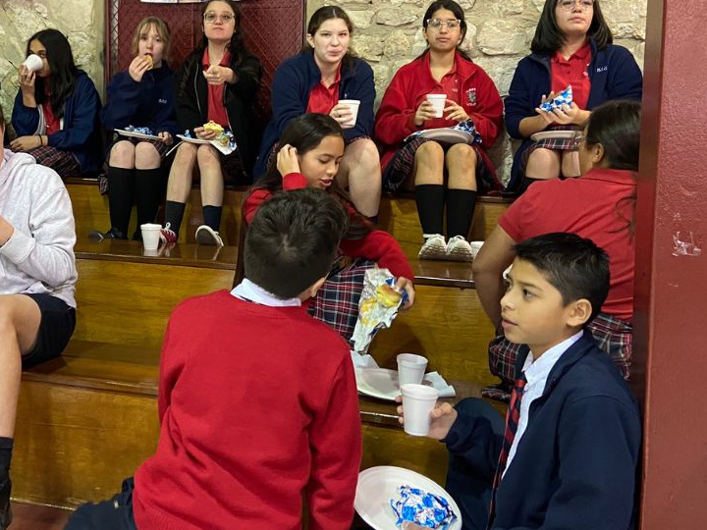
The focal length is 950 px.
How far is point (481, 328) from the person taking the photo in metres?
2.86

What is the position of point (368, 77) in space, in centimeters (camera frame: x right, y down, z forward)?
(6, -79, 400)

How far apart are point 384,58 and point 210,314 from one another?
3051 mm

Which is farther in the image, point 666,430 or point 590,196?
point 590,196

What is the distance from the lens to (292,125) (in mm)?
2843

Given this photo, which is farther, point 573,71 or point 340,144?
point 573,71

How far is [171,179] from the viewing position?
154 inches

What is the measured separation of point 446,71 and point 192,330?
2730 millimetres

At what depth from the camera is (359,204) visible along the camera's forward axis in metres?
3.56

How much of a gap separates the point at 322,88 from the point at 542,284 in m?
2.42

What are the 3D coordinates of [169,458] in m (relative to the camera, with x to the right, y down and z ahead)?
(-0.33, 0.34, 1.66)

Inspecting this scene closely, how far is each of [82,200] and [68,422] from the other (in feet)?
6.56

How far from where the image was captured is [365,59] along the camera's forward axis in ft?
15.0

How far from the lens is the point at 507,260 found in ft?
7.89

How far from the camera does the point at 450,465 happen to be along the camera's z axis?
2086 mm

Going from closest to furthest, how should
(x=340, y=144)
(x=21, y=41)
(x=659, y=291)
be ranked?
(x=659, y=291) < (x=340, y=144) < (x=21, y=41)

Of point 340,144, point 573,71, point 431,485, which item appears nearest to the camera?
point 431,485

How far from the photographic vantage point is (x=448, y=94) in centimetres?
408

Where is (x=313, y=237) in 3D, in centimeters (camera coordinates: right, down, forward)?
(-7, -5, 172)

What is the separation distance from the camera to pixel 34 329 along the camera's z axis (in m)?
2.39

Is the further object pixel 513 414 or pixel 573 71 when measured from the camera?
pixel 573 71

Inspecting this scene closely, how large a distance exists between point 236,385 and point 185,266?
1.54 metres

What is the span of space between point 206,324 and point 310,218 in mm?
272
